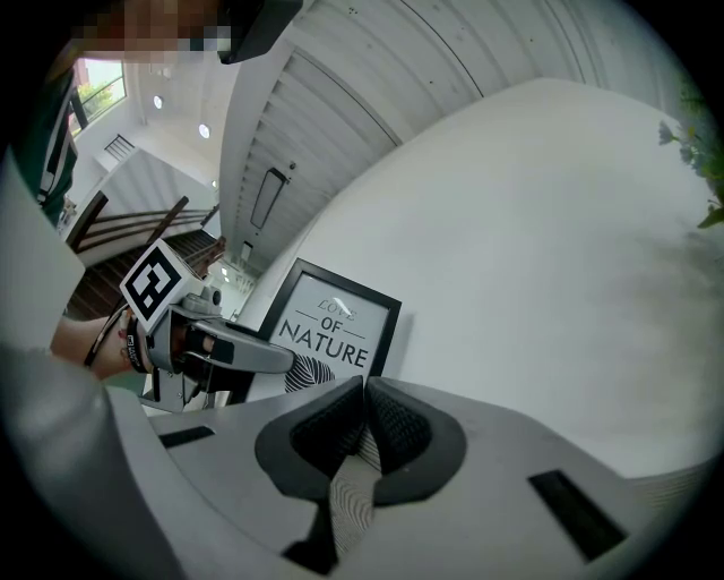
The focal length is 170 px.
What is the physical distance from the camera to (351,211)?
735 millimetres

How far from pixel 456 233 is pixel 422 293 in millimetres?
106

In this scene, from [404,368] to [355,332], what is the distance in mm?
70

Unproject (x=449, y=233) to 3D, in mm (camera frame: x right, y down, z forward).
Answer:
(130, -87, 238)

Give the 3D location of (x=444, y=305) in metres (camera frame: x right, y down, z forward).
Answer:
(0.093, 0.017, 0.189)

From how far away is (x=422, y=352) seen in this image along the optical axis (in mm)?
177

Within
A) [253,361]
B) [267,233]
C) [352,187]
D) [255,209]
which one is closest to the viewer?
[253,361]

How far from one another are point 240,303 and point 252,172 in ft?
12.07

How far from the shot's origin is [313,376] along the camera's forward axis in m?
0.17

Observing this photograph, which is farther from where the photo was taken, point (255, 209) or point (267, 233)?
point (267, 233)

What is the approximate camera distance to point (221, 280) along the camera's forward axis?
391.7 cm

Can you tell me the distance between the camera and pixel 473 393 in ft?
0.39

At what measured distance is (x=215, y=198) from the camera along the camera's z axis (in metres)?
3.23

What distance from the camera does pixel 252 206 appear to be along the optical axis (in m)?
1.87

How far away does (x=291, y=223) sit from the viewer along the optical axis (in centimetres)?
196.7

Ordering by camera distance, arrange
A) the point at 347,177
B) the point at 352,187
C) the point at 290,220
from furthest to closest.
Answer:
the point at 290,220, the point at 347,177, the point at 352,187

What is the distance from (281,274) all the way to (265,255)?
216.5 centimetres

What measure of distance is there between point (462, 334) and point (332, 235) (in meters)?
0.70

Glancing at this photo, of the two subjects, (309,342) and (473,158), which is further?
(473,158)

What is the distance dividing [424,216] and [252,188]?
2.20 metres

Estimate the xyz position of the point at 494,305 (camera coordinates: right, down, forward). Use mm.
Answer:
(129, 14, 145)

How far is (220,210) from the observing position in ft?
5.99

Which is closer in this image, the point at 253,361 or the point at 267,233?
the point at 253,361
